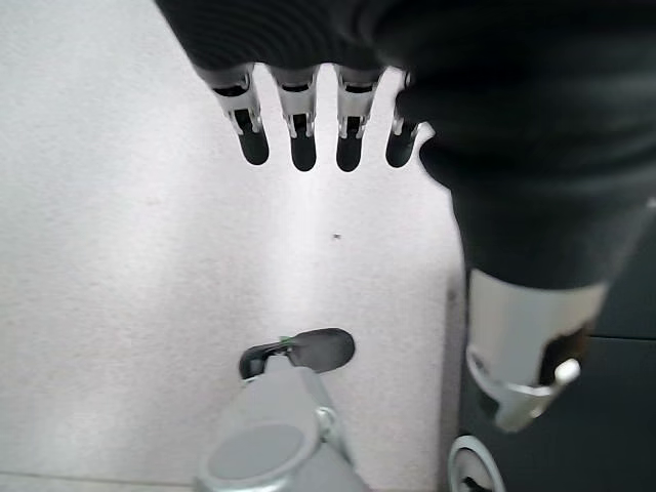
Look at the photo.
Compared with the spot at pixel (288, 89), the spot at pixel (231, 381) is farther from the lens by 37 centimeters.
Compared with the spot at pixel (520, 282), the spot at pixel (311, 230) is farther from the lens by 52 centimeters.
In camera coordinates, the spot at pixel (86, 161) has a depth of 55 centimeters.
